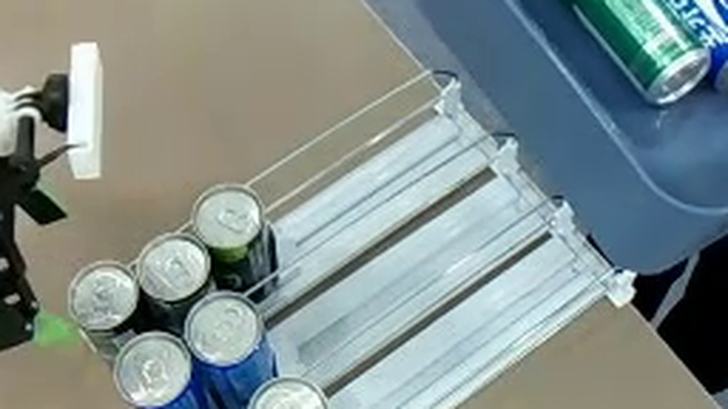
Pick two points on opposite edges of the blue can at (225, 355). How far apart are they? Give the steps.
Physical size ≈ 5.0 cm
Edges: (197, 368), (265, 339)
Size in the image = sqrt((265 - 197)^2 + (368 - 339)^2) = 74 px
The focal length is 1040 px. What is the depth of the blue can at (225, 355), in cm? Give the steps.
Depth = focal length * physical size / size in the image = 1040 * 5.0 / 74 = 70.3 cm
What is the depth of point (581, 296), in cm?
83.2
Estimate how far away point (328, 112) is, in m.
0.926
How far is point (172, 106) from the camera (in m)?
0.935
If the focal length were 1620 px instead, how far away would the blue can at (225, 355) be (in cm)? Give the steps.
Depth = focal length * physical size / size in the image = 1620 * 5.0 / 74 = 109.5 cm
